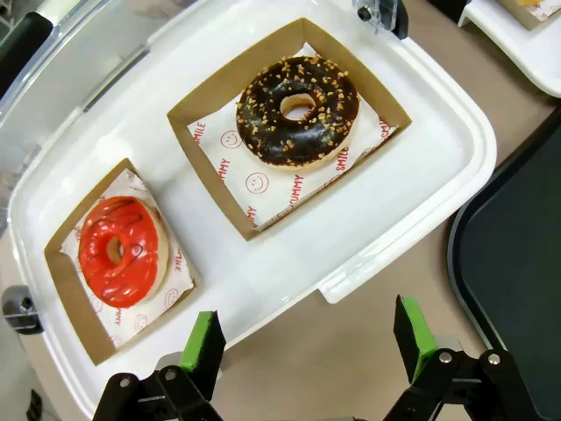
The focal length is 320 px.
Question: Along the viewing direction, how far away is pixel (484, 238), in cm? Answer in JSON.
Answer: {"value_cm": 21.0}

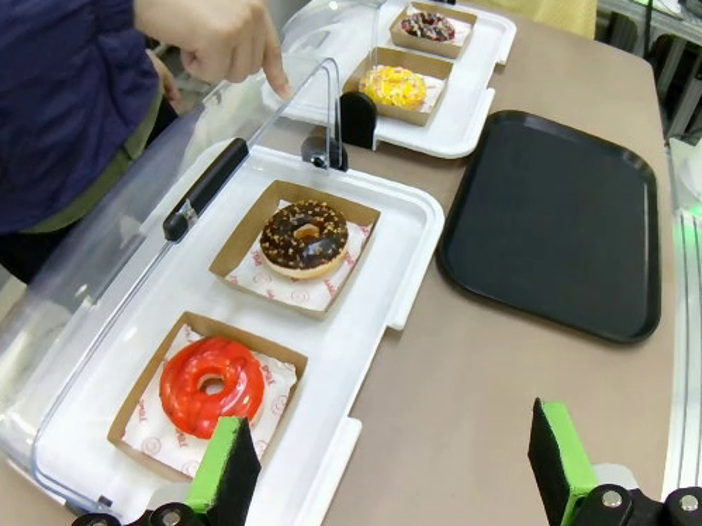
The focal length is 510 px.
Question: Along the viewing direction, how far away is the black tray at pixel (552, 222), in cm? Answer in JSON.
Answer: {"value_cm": 58.7}

